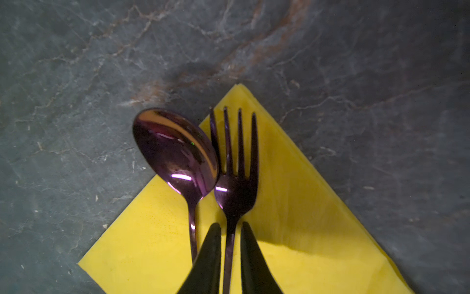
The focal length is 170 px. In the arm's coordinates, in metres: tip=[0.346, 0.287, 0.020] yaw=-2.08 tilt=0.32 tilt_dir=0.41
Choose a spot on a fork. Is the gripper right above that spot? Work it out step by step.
Fork: at (235, 191)
Spot straight below the gripper: (229, 233)
Gap right in the picture ≈ 0.005 m
Gap up in the picture ≈ 0.027 m
Picture right, in the arm's axes = (cos(yaw), sin(yaw)) = (cos(-2.08), sin(-2.08)) = (-0.487, -0.873)
Picture up, in the arm's axes = (-sin(yaw), cos(yaw)) = (0.873, -0.487)
Move = gap right × picture right + gap up × picture up = 0.005 × (-0.487, -0.873) + 0.027 × (0.873, -0.487) = (0.021, -0.018) m
Goal = tip + move = (0.346, 0.287) + (0.021, -0.018) = (0.367, 0.269) m
Length of the move = √(0.021² + (-0.018)²) = 0.028 m
Lined up (within 0.02 m)? 0.028 ≥ 0.02, so no
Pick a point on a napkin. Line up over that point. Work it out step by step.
Napkin: at (322, 253)
Spot straight below the gripper: (229, 233)
Gap right in the picture ≈ 0.052 m
Gap up in the picture ≈ -0.004 m
Picture right, in the arm's axes = (cos(yaw), sin(yaw)) = (cos(-2.08), sin(-2.08)) = (-0.487, -0.873)
Picture up, in the arm's axes = (-sin(yaw), cos(yaw)) = (0.873, -0.487)
Move = gap right × picture right + gap up × picture up = 0.052 × (-0.487, -0.873) + (-0.004) × (0.873, -0.487) = (-0.029, -0.043) m
Goal = tip + move = (0.346, 0.287) + (-0.029, -0.043) = (0.317, 0.244) m
Length of the move = √((-0.029)² + (-0.043)²) = 0.052 m
Lined up to begin with (within 0.02 m)? 0.052 ≥ 0.02, so no
